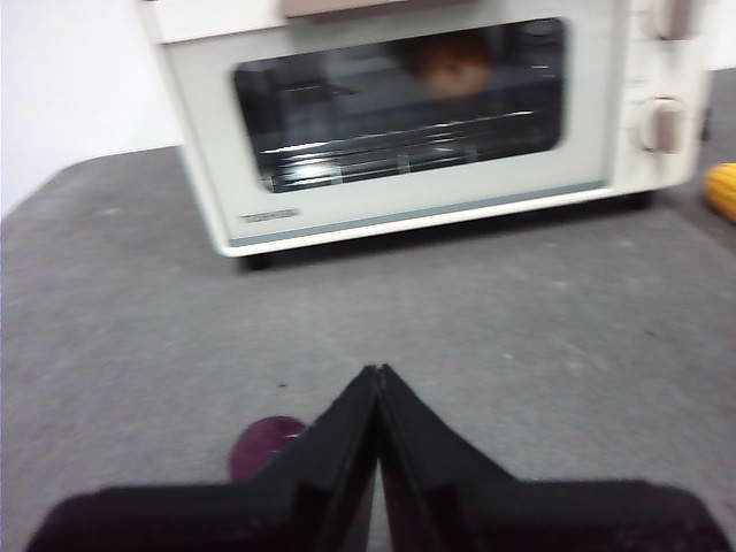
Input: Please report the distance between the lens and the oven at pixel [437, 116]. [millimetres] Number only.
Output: 359
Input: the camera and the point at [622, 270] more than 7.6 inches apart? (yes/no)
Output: Yes.
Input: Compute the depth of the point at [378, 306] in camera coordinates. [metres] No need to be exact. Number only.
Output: 0.36
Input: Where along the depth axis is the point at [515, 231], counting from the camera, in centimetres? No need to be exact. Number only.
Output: 42
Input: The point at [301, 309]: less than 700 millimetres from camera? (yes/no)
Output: Yes.
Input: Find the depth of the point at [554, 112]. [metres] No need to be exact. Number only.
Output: 0.37
